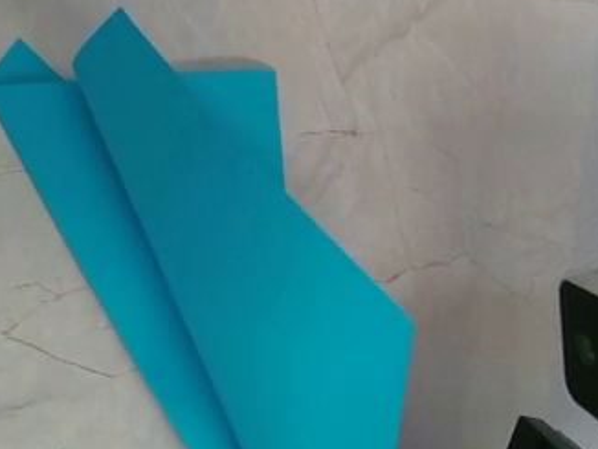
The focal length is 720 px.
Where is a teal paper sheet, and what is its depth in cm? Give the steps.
Location: (270, 350)
Endpoints: (144, 373), (349, 259)
Size in pixels = √((349 - 144)² + (373 - 259)²) = 235 px
Physical size ≈ 5.7 cm
Distance from the camera = focal length × physical size / size in pixels = 720 × 5.7 / 235 = 17.5 cm
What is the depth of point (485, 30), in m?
0.272
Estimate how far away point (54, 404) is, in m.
0.162
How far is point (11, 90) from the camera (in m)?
0.148
